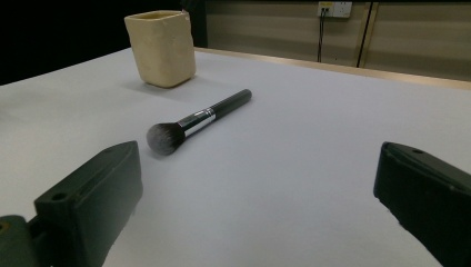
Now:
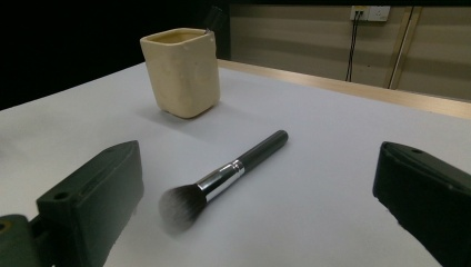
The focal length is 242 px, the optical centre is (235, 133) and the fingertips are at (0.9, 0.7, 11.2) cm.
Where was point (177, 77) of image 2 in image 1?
[157, 48]
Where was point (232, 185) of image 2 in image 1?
[206, 127]
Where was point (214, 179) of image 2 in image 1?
[191, 120]
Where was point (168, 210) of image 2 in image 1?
[154, 138]
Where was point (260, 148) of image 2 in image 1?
[228, 101]
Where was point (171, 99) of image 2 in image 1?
[152, 69]
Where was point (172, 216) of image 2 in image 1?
[158, 141]
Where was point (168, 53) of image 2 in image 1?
[149, 28]
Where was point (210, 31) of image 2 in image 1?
[185, 12]
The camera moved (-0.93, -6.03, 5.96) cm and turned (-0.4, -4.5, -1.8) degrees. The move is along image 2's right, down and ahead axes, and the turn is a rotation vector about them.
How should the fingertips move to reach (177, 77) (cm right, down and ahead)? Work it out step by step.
In image 1: (157, 48)
Lens distortion: small
Corrected for the turn = (157, 48) rotated by (0.4, 4.5, 1.8) degrees = (180, 46)
Parallax in y = 46 - 77 = -31 px
Pixels from centre = 46 - 133 = -87 px
Depth = (focal length * move down - pixels from centre * move ahead) / parallax = (242 * (-6.03) - (-87) * 5.96) / (-31) = (-1459.26 - (-518.52)) / (-31) = -940.74 / (-31) = 30.3 cm
Right of the camera = (x - centre x) * depth / focal length = (177 - 235) * 30.3 / 242 = -7.3 cm
Down from the camera = (y - centre y) * depth / focal length = (77 - 133) * 30.3 / 242 = -7.0 cm
Offset = (right, down, depth) - fingertips = (-7.3, -7.0, 30.3) - (0.9, 0.7, 11.2) = (-8.2, -7.7, 19.1) cm
Would the fingertips close on that exact spot? no
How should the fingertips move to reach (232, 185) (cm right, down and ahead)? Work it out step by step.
In image 1: (206, 127)
Lens distortion: small
Corrected for the turn = (206, 127) rotated by (0.4, 4.5, 1.8) degrees = (225, 125)
Parallax in y = 125 - 185 = -60 px
Pixels from centre = 125 - 133 = -8 px
Depth = (focal length * move down - pixels from centre * move ahead) / parallax = (242 * (-6.03) - (-8) * 5.96) / (-60) = (-1459.26 - (-47.68)) / (-60) = -1411.58 / (-60) = 23.5 cm
Right of the camera = (x - centre x) * depth / focal length = (232 - 235) * 23.5 / 242 = -0.3 cm
Down from the camera = (y - centre y) * depth / focal length = (185 - 133) * 23.5 / 242 = 5.0 cm
Offset = (right, down, depth) - fingertips = (-0.3, 5.0, 23.5) - (0.9, 0.7, 11.2) = (-1.2, 4.3, 12.3) cm
Would the fingertips close on that exact spot? no
